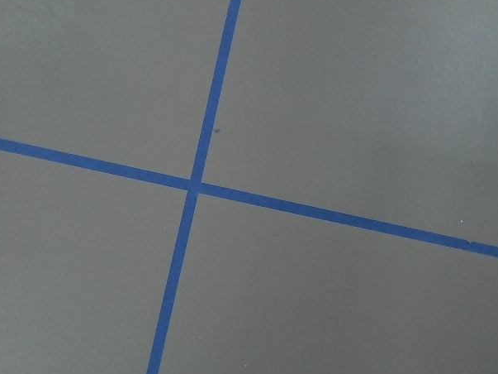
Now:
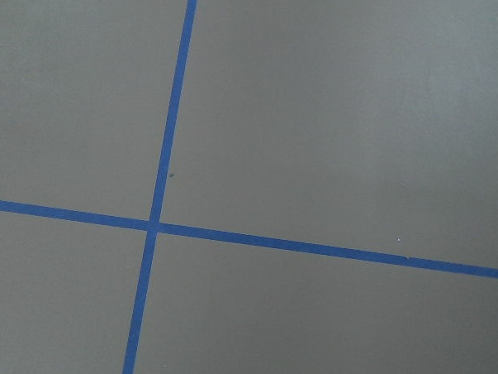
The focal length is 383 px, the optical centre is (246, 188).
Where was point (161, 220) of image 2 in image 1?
[203, 180]
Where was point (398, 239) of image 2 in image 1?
[461, 221]
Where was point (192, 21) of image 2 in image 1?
out of view
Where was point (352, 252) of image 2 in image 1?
[409, 231]
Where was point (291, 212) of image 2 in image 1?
[346, 182]
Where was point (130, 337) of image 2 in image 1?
[163, 304]
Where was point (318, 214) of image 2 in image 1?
[376, 187]
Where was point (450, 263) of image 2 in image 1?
out of view
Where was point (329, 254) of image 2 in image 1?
[384, 231]
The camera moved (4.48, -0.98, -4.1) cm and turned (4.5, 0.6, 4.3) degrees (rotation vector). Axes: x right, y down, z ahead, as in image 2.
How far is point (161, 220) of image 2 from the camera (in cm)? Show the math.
Match in image 1: (203, 180)
Lens distortion: small
With the camera's turn undone = (203, 180) rotated by (-4.5, -0.6, -4.3) degrees = (200, 213)
Disparity in x = 200 - 161 = 39 px
Pixels from centre = 200 - 246 = -46 px
Depth = (focal length * move right - pixels from centre * move ahead) / disparity = (383 * 4.48 - (-46) * (-4.1)) / 39 = (1715.84 - 188.6) / 39 = 1527.24 / 39 = 39.2 cm
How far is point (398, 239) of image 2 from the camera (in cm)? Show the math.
Match in image 1: (461, 221)
Lens distortion: small
With the camera's turn undone = (461, 221) rotated by (-4.5, -0.6, -4.3) degrees = (460, 235)
Disparity in x = 460 - 398 = 62 px
Pixels from centre = 460 - 246 = 214 px
Depth = (focal length * move right - pixels from centre * move ahead) / disparity = (383 * 4.48 - 214 * (-4.1)) / 62 = (1715.84 - (-877.4)) / 62 = 2593.24 / 62 = 41.8 cm
